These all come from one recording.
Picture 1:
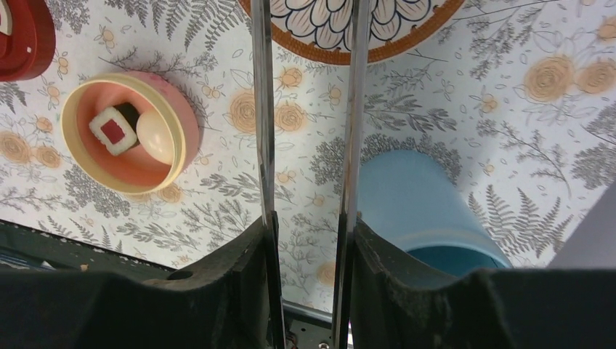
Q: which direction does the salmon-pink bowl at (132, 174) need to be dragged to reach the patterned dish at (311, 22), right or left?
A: Right.
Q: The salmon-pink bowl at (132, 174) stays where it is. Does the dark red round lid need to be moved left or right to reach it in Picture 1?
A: Right.
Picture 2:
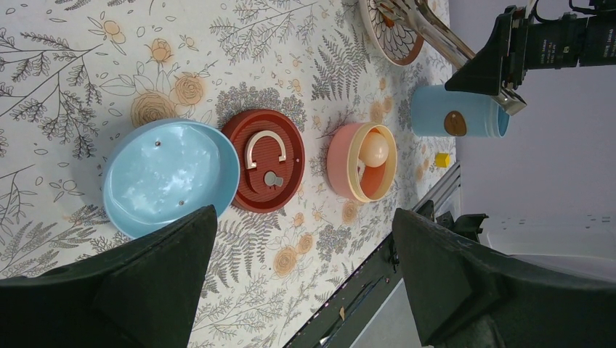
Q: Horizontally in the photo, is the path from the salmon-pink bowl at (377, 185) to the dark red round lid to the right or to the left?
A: Left.
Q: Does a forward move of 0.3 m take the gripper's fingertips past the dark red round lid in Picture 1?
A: Yes.
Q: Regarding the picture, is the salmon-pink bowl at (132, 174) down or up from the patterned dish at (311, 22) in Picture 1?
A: Down.
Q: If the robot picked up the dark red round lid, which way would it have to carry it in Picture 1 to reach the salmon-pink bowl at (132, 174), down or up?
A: Down.
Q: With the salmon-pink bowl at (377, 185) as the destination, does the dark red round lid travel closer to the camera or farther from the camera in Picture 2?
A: Farther.
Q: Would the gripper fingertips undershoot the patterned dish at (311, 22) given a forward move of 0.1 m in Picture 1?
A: Yes.
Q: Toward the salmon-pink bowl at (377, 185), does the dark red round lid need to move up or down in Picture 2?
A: Down.
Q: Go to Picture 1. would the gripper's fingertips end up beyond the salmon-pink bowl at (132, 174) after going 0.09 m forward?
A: No.
